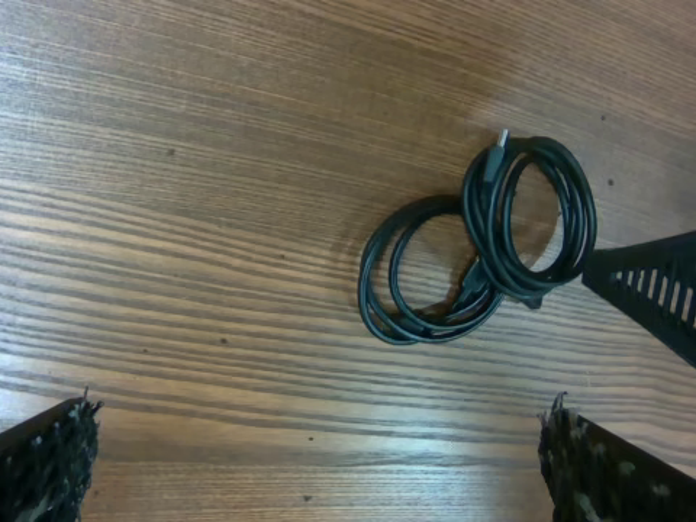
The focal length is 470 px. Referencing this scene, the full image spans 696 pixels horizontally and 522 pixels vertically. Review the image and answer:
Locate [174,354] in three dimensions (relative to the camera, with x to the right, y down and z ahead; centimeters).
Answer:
(-9.9, 5.4, 26.5)

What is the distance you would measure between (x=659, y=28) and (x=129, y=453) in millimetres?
430

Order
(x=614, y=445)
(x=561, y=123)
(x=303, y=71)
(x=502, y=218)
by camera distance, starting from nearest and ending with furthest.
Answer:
1. (x=614, y=445)
2. (x=303, y=71)
3. (x=502, y=218)
4. (x=561, y=123)

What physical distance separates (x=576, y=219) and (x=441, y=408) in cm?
15.4

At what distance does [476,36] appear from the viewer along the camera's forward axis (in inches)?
11.03

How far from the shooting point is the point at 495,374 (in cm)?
33.9

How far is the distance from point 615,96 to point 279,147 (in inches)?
9.03

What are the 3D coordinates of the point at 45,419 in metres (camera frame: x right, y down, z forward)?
(-0.052, 0.027, 0.078)

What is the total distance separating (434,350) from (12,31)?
0.957 feet

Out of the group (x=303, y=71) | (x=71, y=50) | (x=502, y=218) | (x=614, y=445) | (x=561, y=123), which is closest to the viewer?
(x=614, y=445)

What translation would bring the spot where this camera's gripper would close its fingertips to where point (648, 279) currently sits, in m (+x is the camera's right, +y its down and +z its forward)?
(0.137, -0.026, 0.116)

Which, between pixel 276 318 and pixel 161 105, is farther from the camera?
pixel 276 318

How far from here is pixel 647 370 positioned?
38.5cm

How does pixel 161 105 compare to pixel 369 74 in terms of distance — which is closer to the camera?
pixel 161 105

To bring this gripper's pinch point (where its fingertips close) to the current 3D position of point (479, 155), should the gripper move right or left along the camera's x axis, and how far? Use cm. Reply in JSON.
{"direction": "right", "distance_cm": 8.2}

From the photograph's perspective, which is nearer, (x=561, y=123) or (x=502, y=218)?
(x=502, y=218)

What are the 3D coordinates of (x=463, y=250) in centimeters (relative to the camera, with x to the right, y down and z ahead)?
(7.4, -0.7, 30.8)

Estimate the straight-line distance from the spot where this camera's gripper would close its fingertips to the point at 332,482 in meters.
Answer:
0.250

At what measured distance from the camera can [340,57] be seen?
0.258 meters

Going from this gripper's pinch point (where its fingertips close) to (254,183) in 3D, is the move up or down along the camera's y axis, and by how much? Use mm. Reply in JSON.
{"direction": "up", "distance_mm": 77}

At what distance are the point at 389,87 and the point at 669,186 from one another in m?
0.229

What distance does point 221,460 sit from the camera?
288 millimetres

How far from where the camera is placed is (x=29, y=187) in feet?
0.736

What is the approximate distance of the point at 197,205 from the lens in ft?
0.824

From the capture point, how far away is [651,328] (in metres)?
0.202

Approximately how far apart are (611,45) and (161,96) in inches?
11.05

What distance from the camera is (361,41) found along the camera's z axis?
0.260 m
